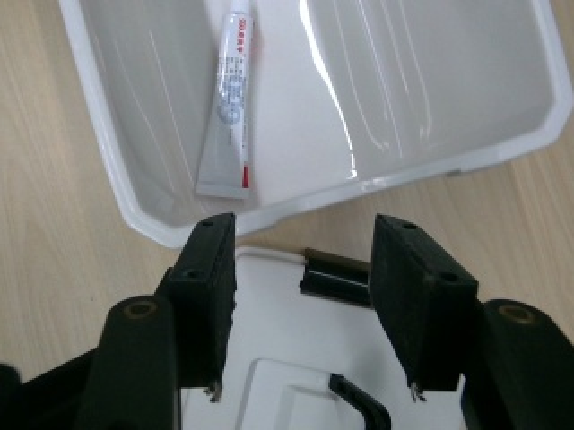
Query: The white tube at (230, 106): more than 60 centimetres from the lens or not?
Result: No.
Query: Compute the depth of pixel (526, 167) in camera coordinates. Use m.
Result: Approx. 0.296 metres.
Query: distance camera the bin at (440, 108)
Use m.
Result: Approx. 0.288 metres.
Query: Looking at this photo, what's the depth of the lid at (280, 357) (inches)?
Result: Approx. 9.5 inches.
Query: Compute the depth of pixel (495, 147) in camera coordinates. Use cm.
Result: Approx. 14.8 centimetres.
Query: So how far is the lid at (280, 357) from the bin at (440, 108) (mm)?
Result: Approx. 207 millimetres.
